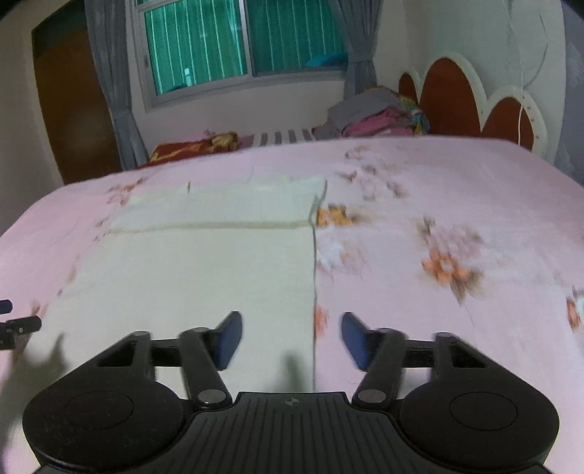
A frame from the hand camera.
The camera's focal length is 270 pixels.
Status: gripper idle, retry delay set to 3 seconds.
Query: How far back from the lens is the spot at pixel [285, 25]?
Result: 151.5 cm
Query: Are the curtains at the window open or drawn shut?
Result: Open
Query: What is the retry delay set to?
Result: 3 seconds
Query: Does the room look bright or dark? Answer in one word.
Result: Bright
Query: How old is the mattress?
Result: I can't tell the mattress's age from a photo.
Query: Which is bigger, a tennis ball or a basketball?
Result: A basketball
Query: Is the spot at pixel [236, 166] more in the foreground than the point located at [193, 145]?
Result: yes
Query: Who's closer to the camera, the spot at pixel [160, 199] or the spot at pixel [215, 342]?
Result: the spot at pixel [215, 342]
